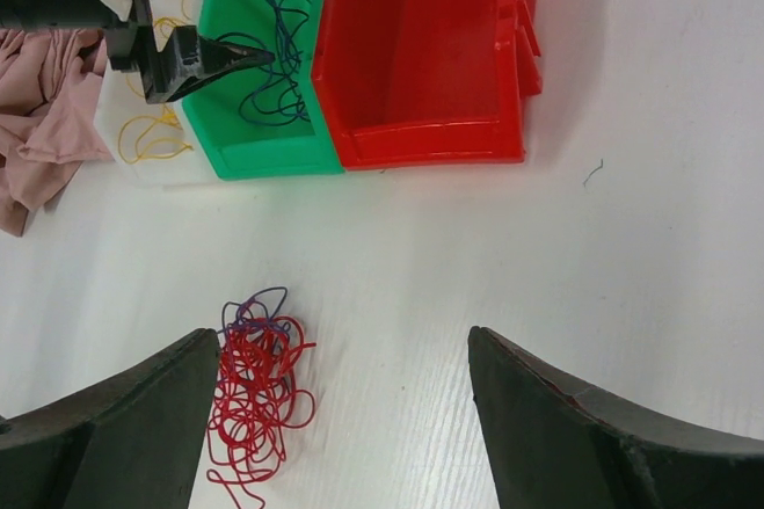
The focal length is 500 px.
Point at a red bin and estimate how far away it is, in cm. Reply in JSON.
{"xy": [424, 74], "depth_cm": 35.4}
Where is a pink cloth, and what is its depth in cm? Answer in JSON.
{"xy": [38, 93], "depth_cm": 59.1}
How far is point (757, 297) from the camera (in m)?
0.233
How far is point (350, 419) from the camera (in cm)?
33.6
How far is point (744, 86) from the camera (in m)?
0.251
